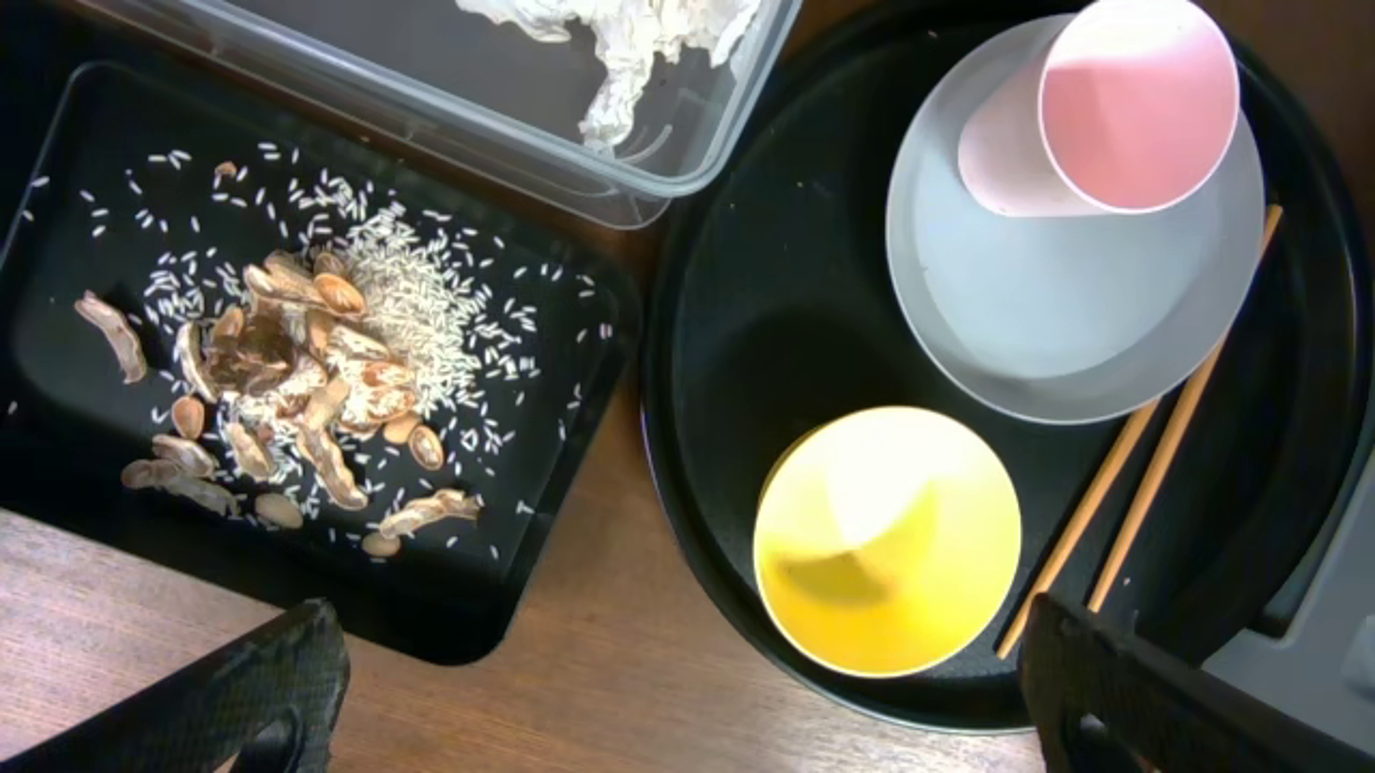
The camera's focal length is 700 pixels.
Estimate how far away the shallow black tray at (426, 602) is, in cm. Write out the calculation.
Physical size ≈ 19.5 cm
Opposite edges: (204, 578), (375, 154)
Size in pixels = √((375 − 204)² + (578 − 154)²) = 457 px
Distance from the camera = focal length × physical size ÷ size in pixels = 700 × 19.5 ÷ 457 = 29.9 cm
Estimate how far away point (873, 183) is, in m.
0.331
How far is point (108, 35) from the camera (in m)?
0.284
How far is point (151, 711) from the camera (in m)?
0.064
